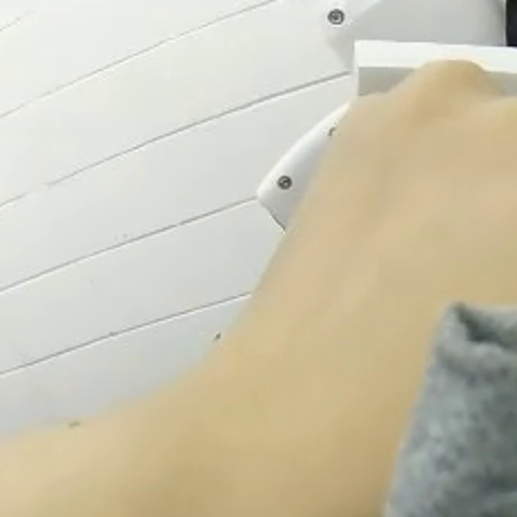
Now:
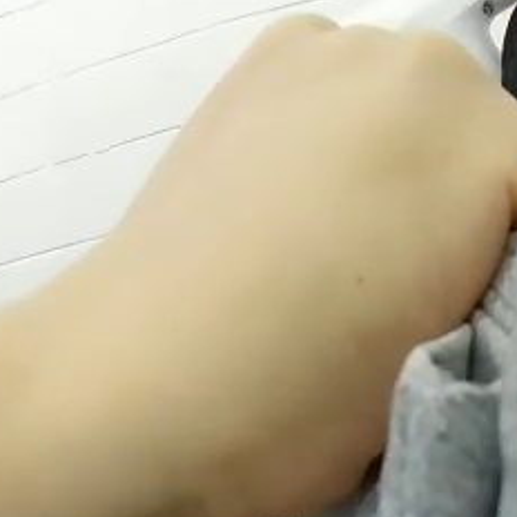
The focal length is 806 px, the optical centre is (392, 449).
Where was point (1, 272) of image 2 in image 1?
[7, 296]
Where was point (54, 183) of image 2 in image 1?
[52, 202]
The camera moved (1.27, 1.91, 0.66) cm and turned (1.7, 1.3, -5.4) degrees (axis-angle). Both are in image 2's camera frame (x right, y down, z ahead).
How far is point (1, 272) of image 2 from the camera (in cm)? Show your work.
Same point in image 1: (7, 296)
Lens distortion: too large to triangulate
Depth ≈ 171.0 cm
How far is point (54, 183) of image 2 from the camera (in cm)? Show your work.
Same point in image 1: (52, 202)
Lens distortion: too large to triangulate
Depth ≈ 162.9 cm
